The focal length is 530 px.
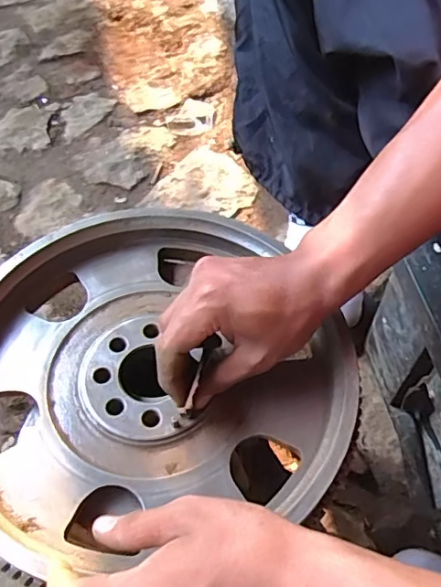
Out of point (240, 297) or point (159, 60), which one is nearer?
point (240, 297)

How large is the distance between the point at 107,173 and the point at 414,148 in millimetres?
683

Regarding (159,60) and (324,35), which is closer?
(324,35)

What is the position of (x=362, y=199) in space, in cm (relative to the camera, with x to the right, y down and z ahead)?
(9.6, -6.3, 35.9)

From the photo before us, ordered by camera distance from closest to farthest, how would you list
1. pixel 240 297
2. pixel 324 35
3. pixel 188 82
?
pixel 240 297 < pixel 324 35 < pixel 188 82

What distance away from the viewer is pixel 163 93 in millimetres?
1073

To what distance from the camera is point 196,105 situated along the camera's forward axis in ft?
3.386

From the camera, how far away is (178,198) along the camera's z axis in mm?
879

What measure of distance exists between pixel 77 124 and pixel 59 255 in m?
0.645

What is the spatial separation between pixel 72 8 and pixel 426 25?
113.3cm

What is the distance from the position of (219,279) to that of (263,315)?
0.038 m

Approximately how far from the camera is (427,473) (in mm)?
569

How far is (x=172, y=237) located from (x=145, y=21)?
0.939 meters

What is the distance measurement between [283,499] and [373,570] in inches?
5.22

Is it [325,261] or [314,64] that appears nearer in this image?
[325,261]

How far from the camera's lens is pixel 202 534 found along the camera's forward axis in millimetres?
254

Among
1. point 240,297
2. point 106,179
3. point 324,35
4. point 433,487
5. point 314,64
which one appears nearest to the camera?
point 240,297

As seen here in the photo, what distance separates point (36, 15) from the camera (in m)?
1.267

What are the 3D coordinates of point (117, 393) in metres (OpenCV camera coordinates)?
(-0.079, 0.077, 0.405)

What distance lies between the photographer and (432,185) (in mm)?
337

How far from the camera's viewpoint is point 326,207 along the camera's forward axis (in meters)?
0.578

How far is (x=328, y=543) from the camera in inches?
9.38

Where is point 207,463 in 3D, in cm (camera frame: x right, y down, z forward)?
(-0.9, 12.2, 37.6)
